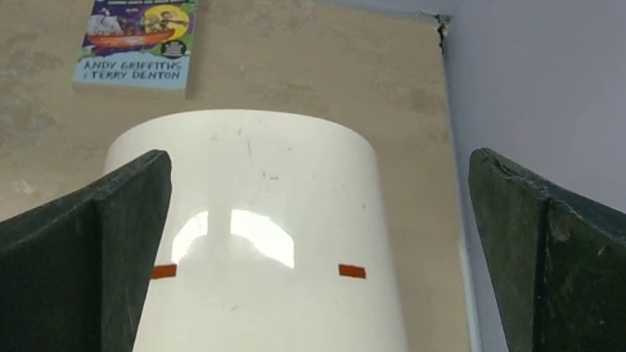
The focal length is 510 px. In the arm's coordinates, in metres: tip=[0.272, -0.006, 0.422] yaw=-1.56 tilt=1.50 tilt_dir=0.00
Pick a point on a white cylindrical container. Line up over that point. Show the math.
White cylindrical container: pixel (273, 297)
Where the gripper would land: (259, 292)
Gap right in the image ≈ 0.008 m
Gap up in the image ≈ -0.002 m
Image right, in the arm's axes = (cos(yaw), sin(yaw)) = (cos(-1.56), sin(-1.56)) = (0.011, -1.000)
Image up, in the arm's axes = (-sin(yaw), cos(yaw)) = (1.000, 0.011)
Move = gap right × image right + gap up × image up = 0.008 × (0.011, -1.000) + (-0.002) × (1.000, 0.011) = (-0.002, -0.008) m
Target = tip + move = (0.272, -0.006) + (-0.002, -0.008) = (0.270, -0.014) m
Length of the move = √((-0.002)² + (-0.008)²) = 0.008 m
Already lined up (within 0.02 m)? 0.008 < 0.02, so yes
